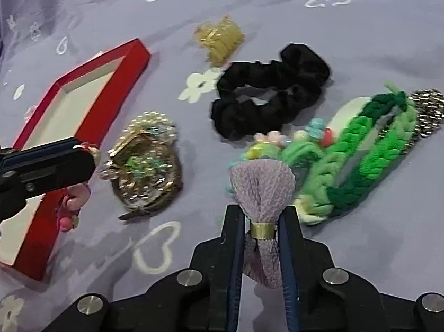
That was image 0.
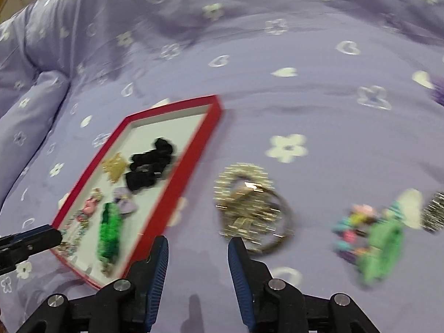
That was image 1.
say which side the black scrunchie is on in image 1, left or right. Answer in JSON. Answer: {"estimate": "left"}
